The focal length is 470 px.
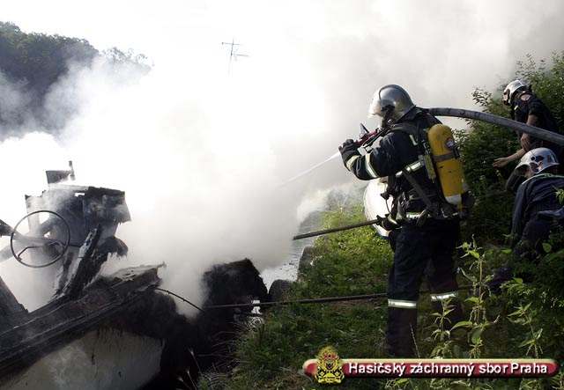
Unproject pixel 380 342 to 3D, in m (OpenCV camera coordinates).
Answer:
(0.90, 1.36, 4.30)

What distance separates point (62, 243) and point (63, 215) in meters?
0.71

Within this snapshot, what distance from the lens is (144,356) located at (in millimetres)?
5348

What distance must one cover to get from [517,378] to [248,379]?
2.36 metres

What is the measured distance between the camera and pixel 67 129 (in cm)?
965

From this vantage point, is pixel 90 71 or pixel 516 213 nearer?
pixel 516 213

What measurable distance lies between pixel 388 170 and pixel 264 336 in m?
2.23

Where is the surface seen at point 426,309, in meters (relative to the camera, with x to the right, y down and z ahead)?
(1.50, 1.19, 4.86)

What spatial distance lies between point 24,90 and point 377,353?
3242cm

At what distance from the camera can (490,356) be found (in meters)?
3.25

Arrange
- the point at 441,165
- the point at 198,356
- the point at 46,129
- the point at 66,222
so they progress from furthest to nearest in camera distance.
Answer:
1. the point at 46,129
2. the point at 198,356
3. the point at 66,222
4. the point at 441,165

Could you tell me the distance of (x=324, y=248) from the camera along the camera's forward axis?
829 centimetres

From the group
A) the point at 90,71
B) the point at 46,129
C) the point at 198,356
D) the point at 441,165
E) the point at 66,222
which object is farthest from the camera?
the point at 46,129

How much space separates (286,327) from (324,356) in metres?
1.78

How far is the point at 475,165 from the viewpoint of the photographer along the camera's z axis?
683 centimetres

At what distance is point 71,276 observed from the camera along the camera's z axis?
4.57 meters

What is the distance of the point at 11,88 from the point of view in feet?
94.7

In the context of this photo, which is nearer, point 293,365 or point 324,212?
point 293,365

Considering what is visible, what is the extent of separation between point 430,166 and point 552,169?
1.38 m

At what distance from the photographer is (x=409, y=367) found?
2863mm

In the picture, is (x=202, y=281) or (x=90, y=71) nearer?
(x=202, y=281)

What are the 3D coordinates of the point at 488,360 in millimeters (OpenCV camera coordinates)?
(1210, 970, 2750)

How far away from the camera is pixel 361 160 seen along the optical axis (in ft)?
13.1
